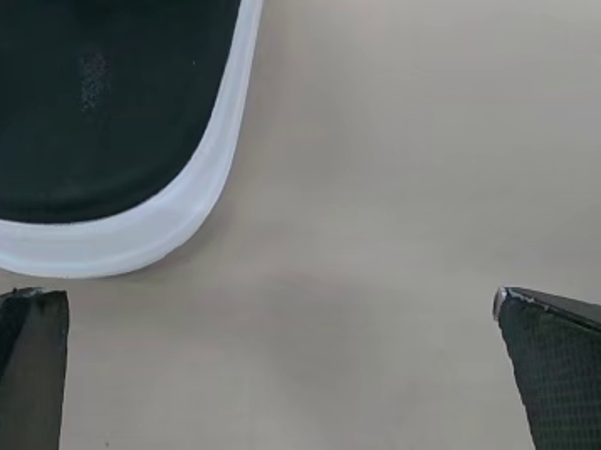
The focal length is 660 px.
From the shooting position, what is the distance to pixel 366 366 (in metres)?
0.145

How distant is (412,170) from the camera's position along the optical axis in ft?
0.567

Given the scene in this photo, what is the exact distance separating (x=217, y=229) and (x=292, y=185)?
0.022 m

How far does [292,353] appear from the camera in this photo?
0.146m

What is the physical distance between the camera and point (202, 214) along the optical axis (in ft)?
0.509

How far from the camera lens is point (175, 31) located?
0.162 meters

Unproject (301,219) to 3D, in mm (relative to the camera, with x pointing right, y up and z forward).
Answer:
(0, 1, 160)

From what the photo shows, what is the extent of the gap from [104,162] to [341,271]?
59 millimetres

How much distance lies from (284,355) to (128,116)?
65mm

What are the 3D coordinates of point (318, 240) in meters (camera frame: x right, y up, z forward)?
(0.004, -0.004, 0.158)

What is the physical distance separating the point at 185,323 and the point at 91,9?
0.082 meters

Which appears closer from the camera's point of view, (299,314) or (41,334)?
(41,334)

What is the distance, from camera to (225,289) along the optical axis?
5.91 inches

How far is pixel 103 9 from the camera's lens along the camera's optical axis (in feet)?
0.531

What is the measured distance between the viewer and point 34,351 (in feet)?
0.256

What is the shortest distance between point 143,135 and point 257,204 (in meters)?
0.032

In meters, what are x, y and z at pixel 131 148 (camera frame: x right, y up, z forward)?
(-0.038, 0.017, 0.146)

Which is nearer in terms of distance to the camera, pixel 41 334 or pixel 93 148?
pixel 41 334

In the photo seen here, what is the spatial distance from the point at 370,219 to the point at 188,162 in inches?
1.81

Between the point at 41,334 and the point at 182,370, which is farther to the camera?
the point at 182,370

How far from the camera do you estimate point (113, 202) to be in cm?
14.0
